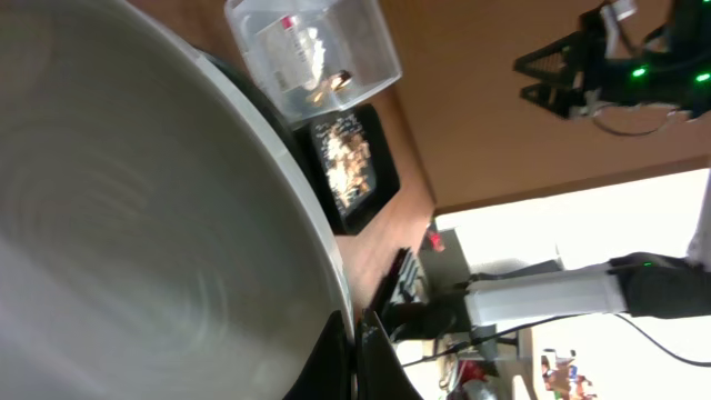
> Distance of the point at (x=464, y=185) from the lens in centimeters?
101.4 centimetres
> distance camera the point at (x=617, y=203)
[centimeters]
177.6 centimetres
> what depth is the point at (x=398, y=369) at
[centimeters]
6.4 centimetres
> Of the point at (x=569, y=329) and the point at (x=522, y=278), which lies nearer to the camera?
the point at (x=522, y=278)
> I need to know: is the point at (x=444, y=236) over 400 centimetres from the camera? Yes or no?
no
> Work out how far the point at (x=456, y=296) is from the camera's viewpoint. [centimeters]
55.6 centimetres
